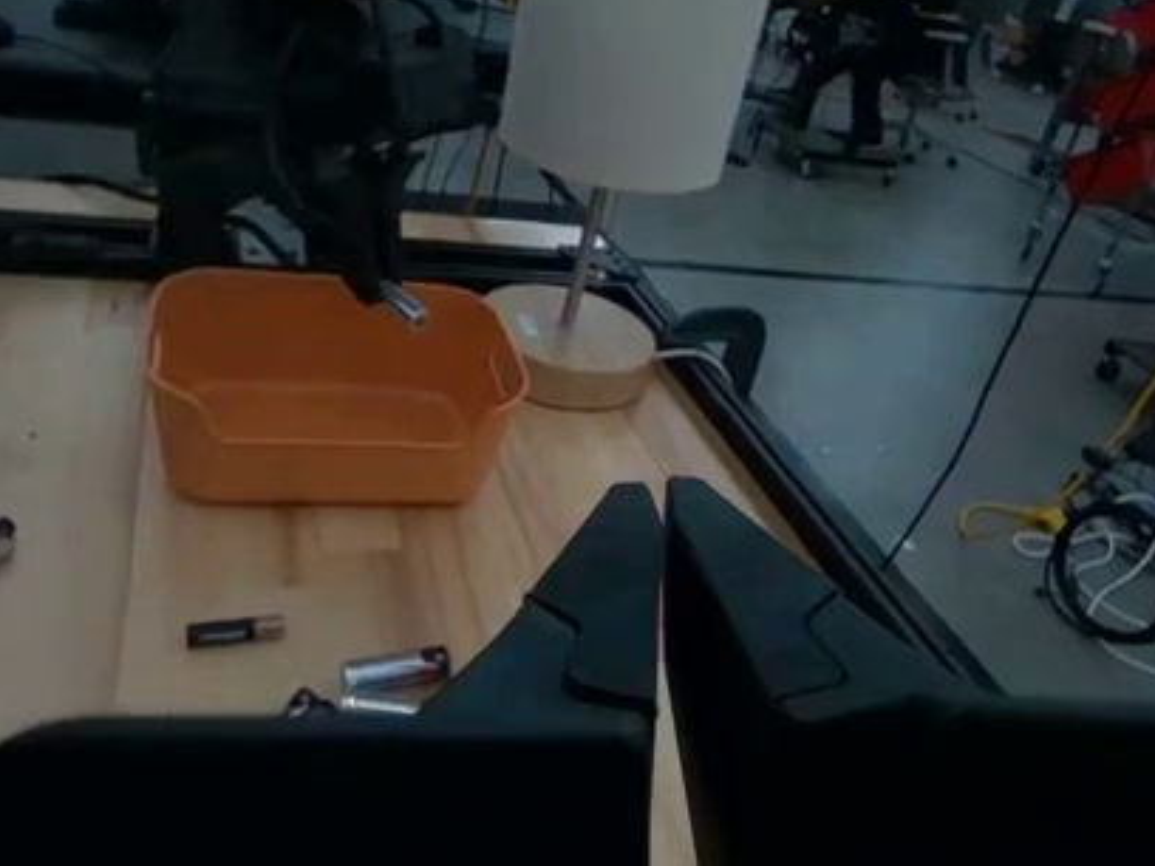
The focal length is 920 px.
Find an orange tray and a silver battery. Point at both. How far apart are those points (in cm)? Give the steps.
Orange tray: pixel (326, 408), depth: about 59.6 cm
Silver battery: pixel (409, 669), depth: about 41.8 cm
Offset in the image plane: about 13.5 cm
Depth offset = 59.6 - 41.8 = 17.8 cm
Total distance = sqrt(offset in the image plane^2 + depth offset^2) = sqrt(13.5^2 + 17.8^2) = 22.3 cm
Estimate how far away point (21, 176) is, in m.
0.798
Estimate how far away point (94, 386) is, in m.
0.566
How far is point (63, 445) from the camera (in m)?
0.511
